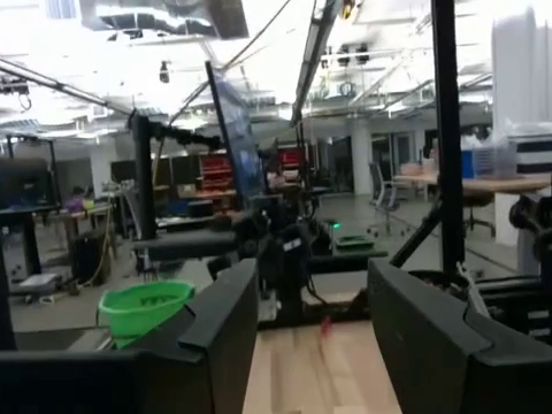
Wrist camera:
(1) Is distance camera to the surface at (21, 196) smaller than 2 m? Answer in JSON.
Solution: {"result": false}
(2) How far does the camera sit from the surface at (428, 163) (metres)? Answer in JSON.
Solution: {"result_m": 3.50}
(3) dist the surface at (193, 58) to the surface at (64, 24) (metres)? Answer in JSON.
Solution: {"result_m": 1.67}
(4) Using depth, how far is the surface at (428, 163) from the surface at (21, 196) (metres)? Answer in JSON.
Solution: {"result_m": 4.67}
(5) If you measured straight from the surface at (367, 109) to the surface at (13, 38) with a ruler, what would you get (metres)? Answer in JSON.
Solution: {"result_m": 4.83}
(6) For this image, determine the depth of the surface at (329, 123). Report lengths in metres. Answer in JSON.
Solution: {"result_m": 5.72}
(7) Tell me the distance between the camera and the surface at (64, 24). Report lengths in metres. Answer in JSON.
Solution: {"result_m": 4.43}
